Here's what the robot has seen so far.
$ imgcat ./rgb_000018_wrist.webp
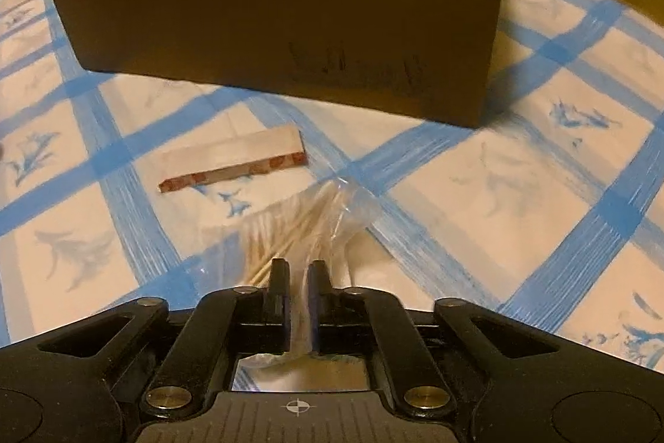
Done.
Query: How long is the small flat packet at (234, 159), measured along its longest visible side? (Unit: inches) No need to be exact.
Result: 3
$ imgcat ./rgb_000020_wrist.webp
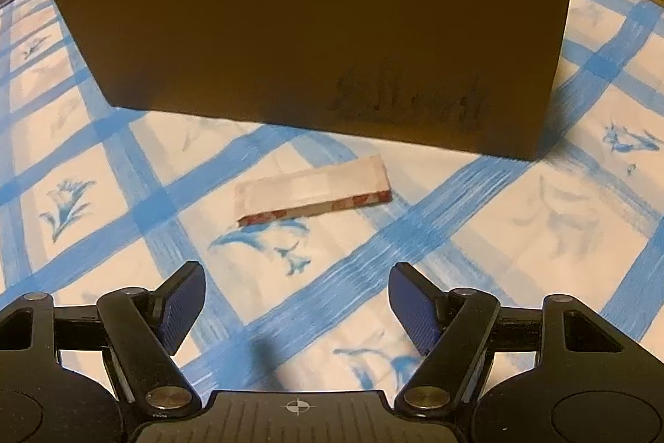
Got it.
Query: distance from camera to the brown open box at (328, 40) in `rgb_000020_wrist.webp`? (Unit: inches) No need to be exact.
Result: 9
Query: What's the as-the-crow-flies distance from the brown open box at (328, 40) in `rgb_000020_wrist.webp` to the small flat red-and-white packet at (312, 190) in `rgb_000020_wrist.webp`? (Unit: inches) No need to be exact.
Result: 3
